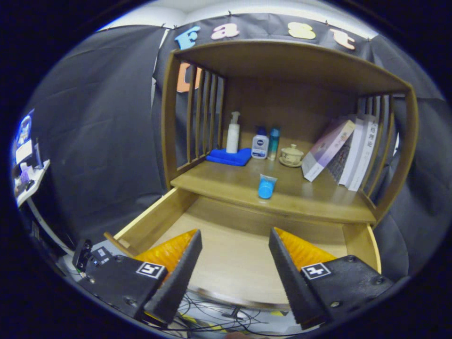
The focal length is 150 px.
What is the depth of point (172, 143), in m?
0.340
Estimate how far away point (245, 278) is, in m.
0.233
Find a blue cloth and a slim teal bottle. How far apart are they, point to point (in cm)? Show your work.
Blue cloth: at (236, 159), depth ≈ 50.9 cm
Slim teal bottle: at (273, 144), depth ≈ 56.2 cm
Gap across the image ≈ 16.0 cm
Depth gap = 56.2 - 50.9 = 5.3 cm
Distance = √(gap across the image² + depth gap²) = √(16.0² + 5.3²) = 16.9 cm
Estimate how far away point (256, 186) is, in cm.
38.3
